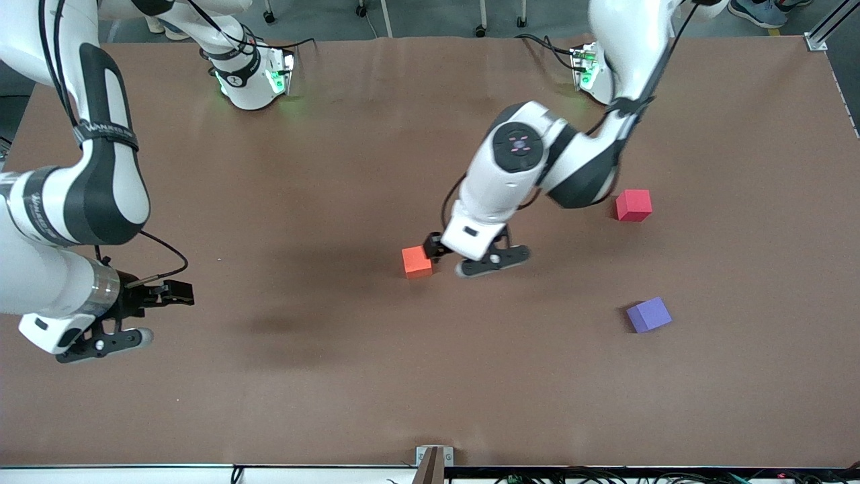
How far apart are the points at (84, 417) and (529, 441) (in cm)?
100.0
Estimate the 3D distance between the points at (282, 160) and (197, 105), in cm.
32.4
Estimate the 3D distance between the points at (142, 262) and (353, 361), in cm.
60.6
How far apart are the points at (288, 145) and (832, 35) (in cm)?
165.6
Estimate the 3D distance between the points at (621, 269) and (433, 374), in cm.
53.7
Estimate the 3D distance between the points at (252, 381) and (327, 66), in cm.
92.0
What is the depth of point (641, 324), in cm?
102.6
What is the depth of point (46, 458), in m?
0.97
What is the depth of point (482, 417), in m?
0.99
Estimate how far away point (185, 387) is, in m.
1.02
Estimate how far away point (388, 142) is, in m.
1.24
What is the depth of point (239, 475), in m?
0.96
